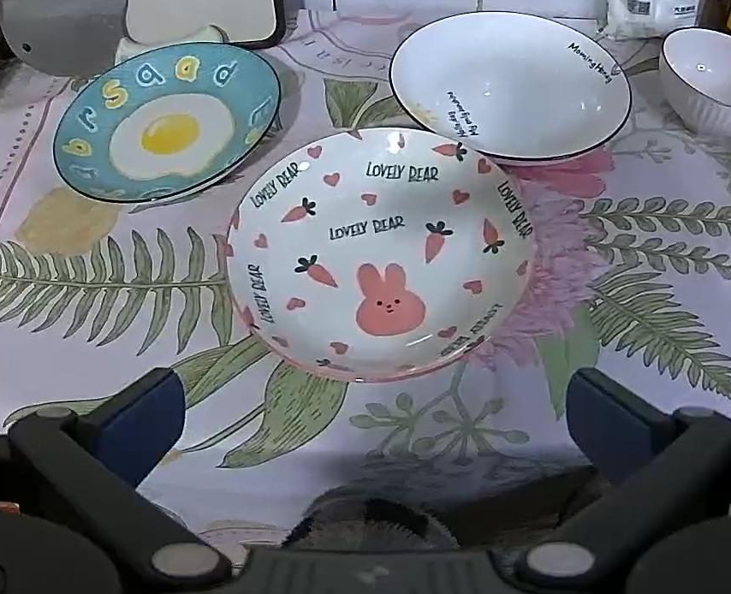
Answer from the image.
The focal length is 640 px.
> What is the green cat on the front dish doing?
The animal on the front dish is a pink bunny rather than a green cat, and only its face is shown.
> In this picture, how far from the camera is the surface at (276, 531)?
It's 41.5 centimetres away.
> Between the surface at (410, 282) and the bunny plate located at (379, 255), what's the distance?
My estimate is 3.1 centimetres.
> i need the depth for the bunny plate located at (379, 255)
About 43.4 centimetres from the camera.
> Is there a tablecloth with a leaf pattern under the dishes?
Yes, the dishes sit on a pale tablecloth printed with green leaves.
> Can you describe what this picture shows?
A gripper with two open fingers faces several decorated dishes and part of a white bowl, all set out on a floral tablecloth.
